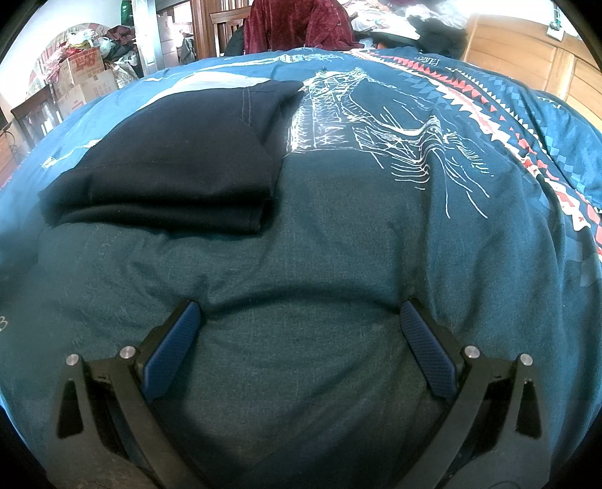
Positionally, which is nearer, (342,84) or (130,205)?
(130,205)

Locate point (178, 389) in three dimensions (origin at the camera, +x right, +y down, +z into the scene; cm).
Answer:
(-4.9, 6.1, 7.1)

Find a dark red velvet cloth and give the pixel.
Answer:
[297, 22]

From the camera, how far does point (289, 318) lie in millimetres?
90

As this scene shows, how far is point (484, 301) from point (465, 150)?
136 millimetres

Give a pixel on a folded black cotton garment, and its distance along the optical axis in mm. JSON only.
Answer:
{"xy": [169, 158], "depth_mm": 128}

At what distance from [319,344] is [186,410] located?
0.062 meters

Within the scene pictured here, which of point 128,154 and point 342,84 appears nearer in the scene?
point 128,154

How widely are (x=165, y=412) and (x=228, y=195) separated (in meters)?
0.106

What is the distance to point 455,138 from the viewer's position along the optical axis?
155 mm

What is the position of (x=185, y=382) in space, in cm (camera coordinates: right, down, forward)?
(-4.6, 5.8, 7.4)

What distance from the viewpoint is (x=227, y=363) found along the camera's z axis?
8.1 centimetres

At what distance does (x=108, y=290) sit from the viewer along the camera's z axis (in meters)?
0.094

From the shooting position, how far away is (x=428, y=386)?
0.215 feet

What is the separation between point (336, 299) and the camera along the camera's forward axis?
0.093 meters

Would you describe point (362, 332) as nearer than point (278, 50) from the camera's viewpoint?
Yes

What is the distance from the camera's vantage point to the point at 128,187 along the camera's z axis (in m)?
0.113

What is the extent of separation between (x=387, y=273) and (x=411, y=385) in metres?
0.050

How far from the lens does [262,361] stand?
0.081m

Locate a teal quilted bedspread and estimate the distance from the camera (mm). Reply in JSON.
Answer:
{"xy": [338, 263], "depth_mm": 100}
